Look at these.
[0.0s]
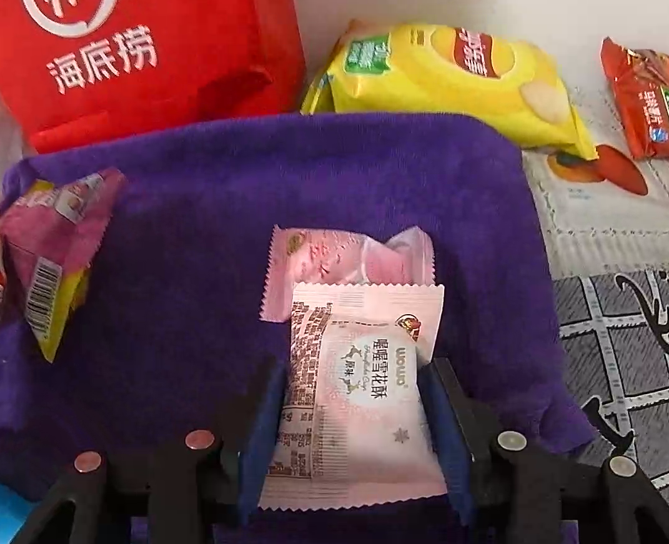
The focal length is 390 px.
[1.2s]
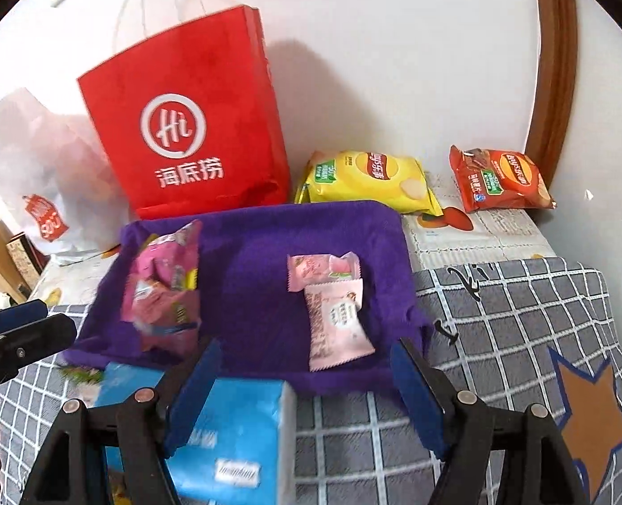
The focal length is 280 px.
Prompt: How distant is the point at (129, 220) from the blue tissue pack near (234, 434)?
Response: 37.3cm

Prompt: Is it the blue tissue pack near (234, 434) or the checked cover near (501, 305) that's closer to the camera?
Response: The blue tissue pack

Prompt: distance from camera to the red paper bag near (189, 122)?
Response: 26.2cm

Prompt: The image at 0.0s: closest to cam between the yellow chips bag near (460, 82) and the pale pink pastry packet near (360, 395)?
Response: The pale pink pastry packet

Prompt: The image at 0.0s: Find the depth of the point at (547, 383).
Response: 10.5cm

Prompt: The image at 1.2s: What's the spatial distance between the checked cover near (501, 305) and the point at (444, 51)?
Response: 36.5cm

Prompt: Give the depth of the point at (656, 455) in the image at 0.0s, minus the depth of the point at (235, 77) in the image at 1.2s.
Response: -12.2cm

